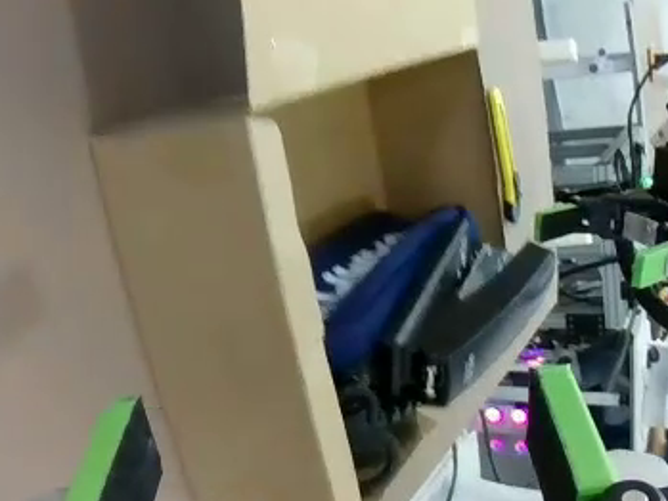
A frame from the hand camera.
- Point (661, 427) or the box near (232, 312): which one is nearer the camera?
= box near (232, 312)
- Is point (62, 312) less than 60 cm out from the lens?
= yes
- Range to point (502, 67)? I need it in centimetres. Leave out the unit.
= 72.6
